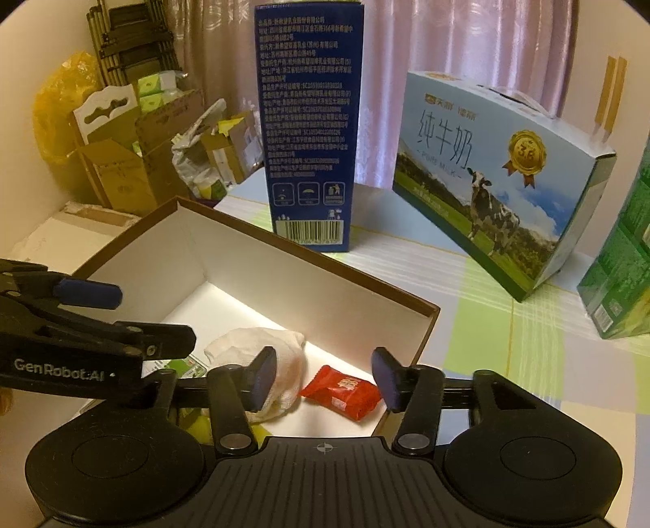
point 353,390 depth (from camera): 22.1 cm.
closer one (point 375,139, point 412,150): Point 412,150.
less depth (point 311,309 vs point 240,73): Point 311,309.
real distance point 179,488 to point 375,139: 135.2 cm.
range to point 331,516: 3.8 cm.
sensor-to-point 179,488 distance: 4.0 cm.
d(point 412,150, point 331,516): 41.0 cm.
